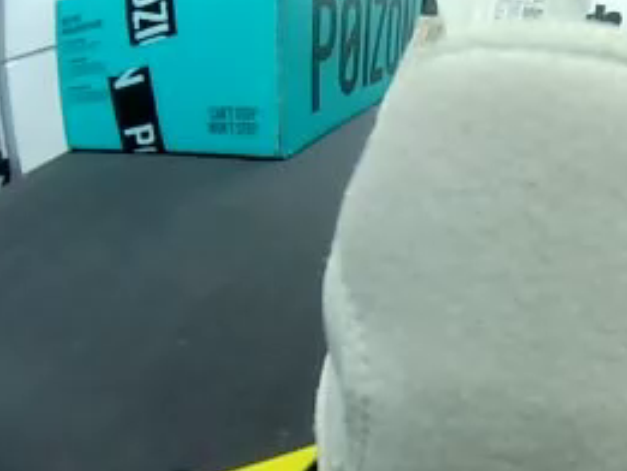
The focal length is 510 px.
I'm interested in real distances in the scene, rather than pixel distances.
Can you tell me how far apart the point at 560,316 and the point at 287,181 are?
32.1 centimetres

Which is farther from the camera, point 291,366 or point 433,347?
point 291,366

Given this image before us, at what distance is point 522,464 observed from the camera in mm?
44

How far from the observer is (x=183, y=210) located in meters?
0.326

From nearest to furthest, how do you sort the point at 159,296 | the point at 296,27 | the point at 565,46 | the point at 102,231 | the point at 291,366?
1. the point at 565,46
2. the point at 291,366
3. the point at 159,296
4. the point at 102,231
5. the point at 296,27

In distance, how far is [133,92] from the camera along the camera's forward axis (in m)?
0.432

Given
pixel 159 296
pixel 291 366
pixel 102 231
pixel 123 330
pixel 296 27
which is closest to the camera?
pixel 291 366

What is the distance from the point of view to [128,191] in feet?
1.219

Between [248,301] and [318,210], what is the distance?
99 millimetres

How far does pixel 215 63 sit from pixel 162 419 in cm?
29.6

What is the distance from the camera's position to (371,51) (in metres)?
0.525

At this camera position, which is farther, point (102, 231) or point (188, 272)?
point (102, 231)

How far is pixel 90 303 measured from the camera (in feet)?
0.780

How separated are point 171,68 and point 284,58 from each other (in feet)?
0.348

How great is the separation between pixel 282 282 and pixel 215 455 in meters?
0.102

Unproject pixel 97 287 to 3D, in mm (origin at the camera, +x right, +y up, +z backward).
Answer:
(-117, -24, -251)

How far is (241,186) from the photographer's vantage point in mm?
356

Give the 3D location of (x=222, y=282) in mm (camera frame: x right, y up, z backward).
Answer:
(-45, -21, -243)

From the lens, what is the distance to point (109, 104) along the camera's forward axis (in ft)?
1.482

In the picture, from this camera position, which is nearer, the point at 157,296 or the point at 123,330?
the point at 123,330

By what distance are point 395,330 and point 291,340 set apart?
15.1 cm

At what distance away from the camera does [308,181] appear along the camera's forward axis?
0.353m

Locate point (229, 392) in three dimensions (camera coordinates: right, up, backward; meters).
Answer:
(-0.033, -0.054, -0.175)
